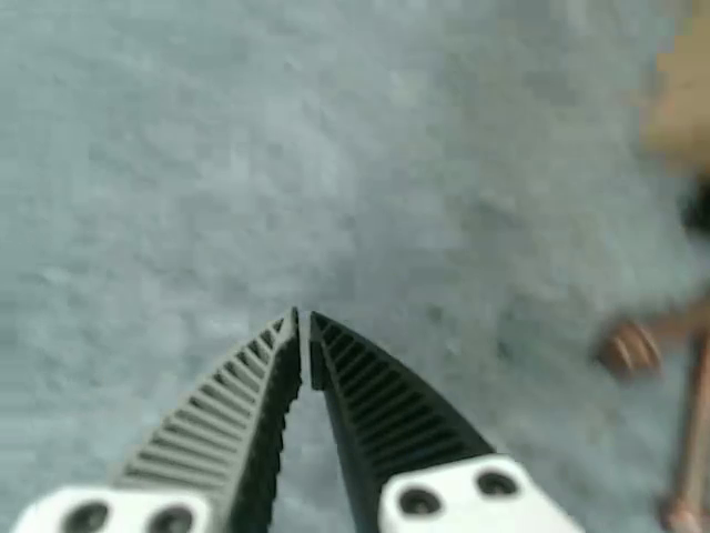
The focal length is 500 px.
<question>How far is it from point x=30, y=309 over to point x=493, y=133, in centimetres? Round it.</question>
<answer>About 14 centimetres.</answer>
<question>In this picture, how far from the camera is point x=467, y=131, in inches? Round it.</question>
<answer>About 6 inches.</answer>
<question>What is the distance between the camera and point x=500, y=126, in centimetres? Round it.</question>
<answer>About 15 centimetres.</answer>
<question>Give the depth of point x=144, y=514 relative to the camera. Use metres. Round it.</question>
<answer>About 0.07 metres.</answer>
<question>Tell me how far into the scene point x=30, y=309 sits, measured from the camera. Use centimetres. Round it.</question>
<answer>About 14 centimetres.</answer>
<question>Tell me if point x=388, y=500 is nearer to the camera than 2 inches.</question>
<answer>No.</answer>
